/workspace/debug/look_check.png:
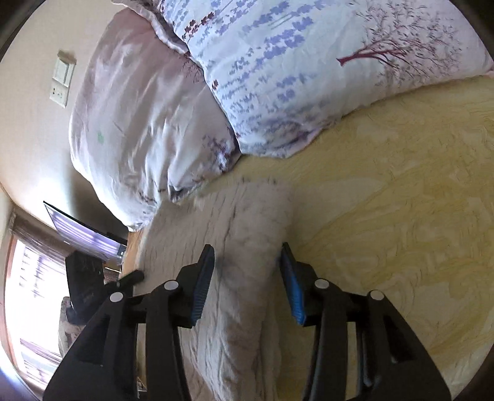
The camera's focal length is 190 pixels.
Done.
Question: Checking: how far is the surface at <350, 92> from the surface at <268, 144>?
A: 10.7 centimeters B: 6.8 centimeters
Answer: A

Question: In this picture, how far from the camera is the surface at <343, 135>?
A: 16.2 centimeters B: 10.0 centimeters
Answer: A

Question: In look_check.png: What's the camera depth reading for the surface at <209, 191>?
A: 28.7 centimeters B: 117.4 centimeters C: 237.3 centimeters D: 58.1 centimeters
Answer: A

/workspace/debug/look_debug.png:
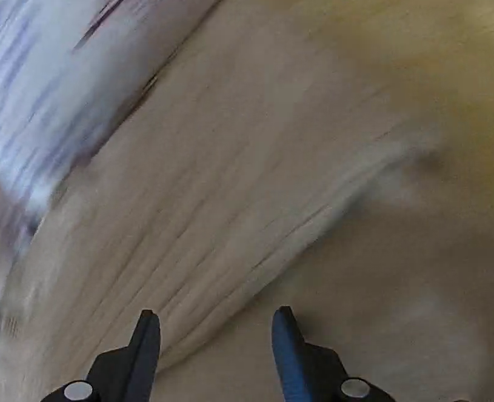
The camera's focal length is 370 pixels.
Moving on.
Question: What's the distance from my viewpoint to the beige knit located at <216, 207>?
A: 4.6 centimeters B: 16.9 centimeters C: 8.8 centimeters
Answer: B

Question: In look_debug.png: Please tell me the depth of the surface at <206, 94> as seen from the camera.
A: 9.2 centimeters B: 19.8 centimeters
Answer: B

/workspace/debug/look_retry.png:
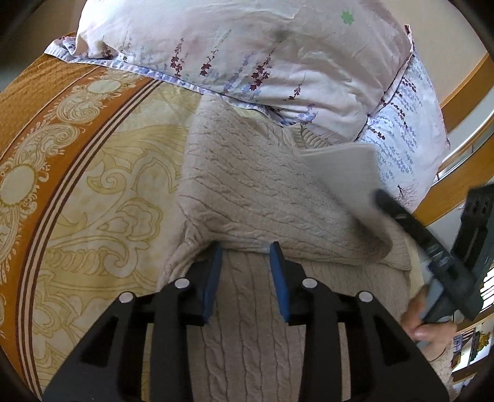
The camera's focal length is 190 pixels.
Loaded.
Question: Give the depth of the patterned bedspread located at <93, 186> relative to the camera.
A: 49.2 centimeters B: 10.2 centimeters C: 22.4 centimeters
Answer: B

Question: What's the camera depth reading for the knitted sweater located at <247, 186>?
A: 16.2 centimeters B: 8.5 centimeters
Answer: A

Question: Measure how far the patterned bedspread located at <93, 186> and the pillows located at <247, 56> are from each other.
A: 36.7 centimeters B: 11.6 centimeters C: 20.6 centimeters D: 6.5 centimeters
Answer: C

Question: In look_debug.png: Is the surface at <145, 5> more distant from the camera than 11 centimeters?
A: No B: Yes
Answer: B

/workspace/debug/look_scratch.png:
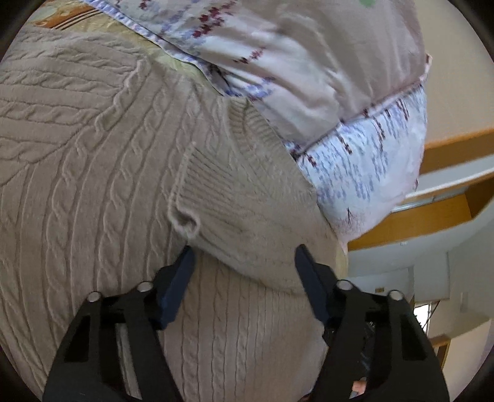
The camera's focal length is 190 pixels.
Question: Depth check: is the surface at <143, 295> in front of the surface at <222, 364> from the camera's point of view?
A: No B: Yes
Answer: B

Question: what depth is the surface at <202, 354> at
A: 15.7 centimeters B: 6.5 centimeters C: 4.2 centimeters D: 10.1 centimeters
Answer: D

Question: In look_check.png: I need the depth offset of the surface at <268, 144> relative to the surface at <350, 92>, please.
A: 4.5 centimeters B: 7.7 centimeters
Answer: B

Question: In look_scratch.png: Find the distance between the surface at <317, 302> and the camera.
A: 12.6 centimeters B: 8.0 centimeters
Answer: B

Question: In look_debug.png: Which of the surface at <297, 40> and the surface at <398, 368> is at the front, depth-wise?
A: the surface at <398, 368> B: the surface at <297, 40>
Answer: A

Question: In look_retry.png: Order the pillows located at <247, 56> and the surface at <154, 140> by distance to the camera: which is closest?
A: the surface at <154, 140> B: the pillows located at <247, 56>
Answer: A

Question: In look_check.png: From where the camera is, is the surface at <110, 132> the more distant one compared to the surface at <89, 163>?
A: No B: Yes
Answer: A

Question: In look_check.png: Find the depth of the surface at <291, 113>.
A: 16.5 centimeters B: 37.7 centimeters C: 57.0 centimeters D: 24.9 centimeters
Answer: A

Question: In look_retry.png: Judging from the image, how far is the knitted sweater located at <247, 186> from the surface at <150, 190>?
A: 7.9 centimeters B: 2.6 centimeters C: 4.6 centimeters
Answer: A

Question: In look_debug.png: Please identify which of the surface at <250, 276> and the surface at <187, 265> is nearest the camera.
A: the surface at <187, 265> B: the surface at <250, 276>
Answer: B

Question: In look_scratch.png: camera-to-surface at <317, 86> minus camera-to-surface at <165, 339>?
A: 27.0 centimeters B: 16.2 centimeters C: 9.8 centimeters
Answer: C

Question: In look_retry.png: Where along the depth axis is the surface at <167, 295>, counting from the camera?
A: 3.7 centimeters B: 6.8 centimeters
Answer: B

